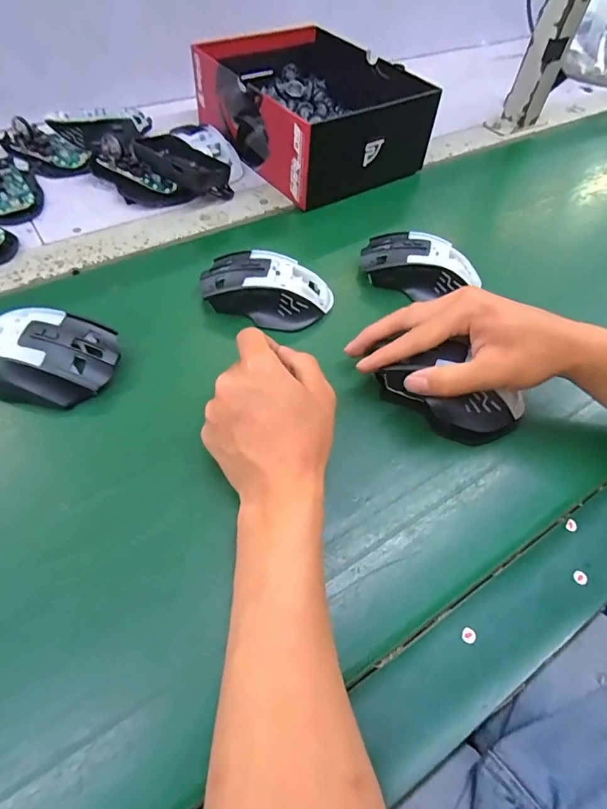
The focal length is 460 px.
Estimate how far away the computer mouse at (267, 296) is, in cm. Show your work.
Edge pixels: (209, 268), (328, 313)
Actual size ≈ 11.2 cm
Apparent size = √((328 - 209)² + (313 - 268)²) = 127 px
Distance from the camera = focal length × actual size / apparent size = 460 × 11.2 / 127 = 40.6 cm
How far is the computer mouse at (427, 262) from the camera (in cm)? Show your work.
Edge pixels: (360, 269), (470, 263)
Actual size ≈ 10.6 cm
Apparent size = √((470 - 360)² + (269 - 263)²) = 110 px
Distance from the camera = focal length × actual size / apparent size = 460 × 10.6 / 110 = 44.3 cm
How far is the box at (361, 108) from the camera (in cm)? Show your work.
Edge pixels: (195, 99), (440, 99)
Actual size ≈ 30.0 cm
Apparent size = 440 - 195 = 245 px
Distance from the camera = focal length × actual size / apparent size = 460 × 30.0 / 245 = 56.3 cm
